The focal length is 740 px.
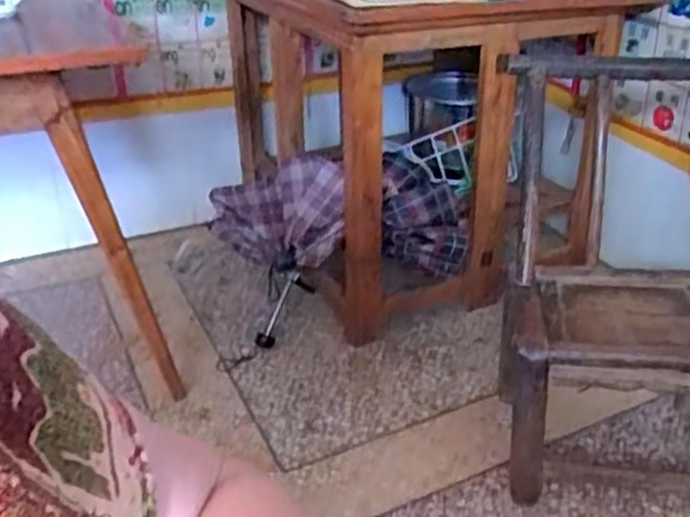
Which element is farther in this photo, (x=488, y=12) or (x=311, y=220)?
(x=311, y=220)

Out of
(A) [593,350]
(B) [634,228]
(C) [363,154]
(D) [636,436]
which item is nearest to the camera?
(A) [593,350]

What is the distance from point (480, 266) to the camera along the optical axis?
5.105ft

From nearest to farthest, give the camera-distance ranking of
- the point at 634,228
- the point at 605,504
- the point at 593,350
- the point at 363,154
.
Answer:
the point at 593,350
the point at 605,504
the point at 363,154
the point at 634,228

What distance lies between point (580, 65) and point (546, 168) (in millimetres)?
759

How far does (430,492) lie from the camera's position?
1183mm

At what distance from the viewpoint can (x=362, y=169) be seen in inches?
55.90

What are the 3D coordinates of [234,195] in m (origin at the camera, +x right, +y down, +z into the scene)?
(-0.220, -0.128, 1.538)

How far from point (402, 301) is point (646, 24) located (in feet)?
2.503

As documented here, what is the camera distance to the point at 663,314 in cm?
109.8

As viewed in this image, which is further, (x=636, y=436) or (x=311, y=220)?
(x=311, y=220)

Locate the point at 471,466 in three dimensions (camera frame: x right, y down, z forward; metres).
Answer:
(0.212, 0.348, 1.223)

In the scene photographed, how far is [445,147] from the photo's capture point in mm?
1718

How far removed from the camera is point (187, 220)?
2009 mm

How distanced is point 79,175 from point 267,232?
39.9cm

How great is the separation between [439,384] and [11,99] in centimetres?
86.5

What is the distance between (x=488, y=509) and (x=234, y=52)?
4.127 ft

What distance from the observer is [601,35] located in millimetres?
1433

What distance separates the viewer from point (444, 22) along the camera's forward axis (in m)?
1.235

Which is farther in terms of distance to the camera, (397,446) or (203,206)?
(203,206)

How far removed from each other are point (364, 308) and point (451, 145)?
446 mm

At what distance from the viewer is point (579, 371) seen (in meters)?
1.031

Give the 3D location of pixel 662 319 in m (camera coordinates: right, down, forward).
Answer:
(0.487, 0.095, 1.089)
